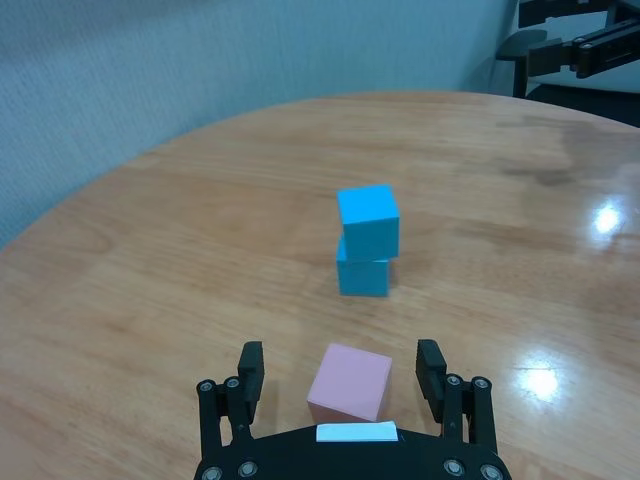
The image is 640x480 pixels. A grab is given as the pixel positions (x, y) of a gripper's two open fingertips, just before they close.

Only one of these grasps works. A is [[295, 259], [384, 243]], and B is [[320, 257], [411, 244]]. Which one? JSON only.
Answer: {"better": "B", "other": "finger_hits_object"}

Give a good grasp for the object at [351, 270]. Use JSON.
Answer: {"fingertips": [[317, 251], [413, 240]]}

